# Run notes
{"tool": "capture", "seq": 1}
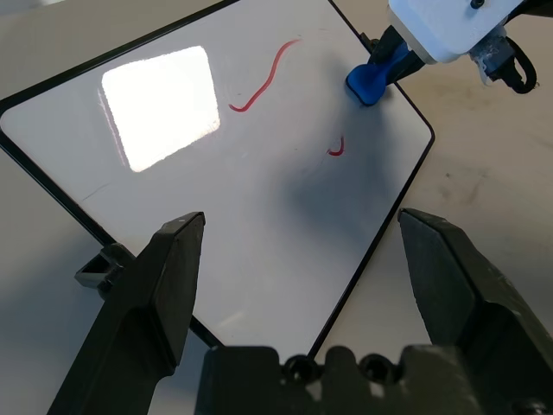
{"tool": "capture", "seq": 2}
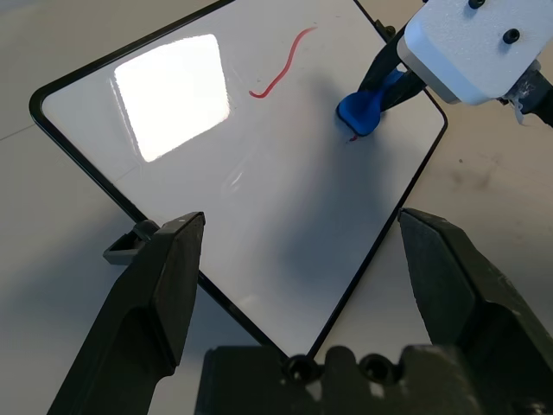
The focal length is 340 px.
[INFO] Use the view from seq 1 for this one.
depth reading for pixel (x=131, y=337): 53 millimetres.
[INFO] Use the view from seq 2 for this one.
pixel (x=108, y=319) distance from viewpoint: 51 millimetres.
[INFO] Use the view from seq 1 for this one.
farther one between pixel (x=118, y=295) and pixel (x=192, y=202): Pixel (x=192, y=202).
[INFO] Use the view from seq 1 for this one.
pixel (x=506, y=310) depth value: 51 millimetres.
